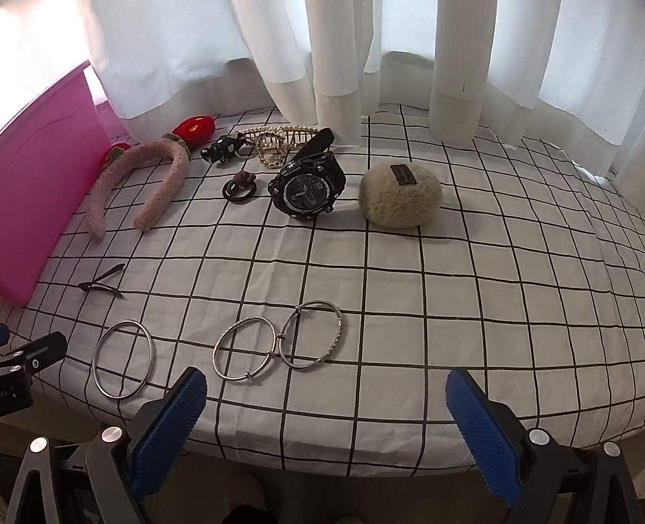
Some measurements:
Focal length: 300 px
Looking at this photo, what's the depth of the spot at pixel column 426, row 325? Answer: About 20.7 centimetres.
So how far is the spot at pixel column 346, row 471 from the spot at pixel column 447, row 184? Answer: About 28.4 centimetres.
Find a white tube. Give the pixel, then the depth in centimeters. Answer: Not in frame.
depth of the checked cloth at column 471, row 279 Answer: About 22.7 centimetres.
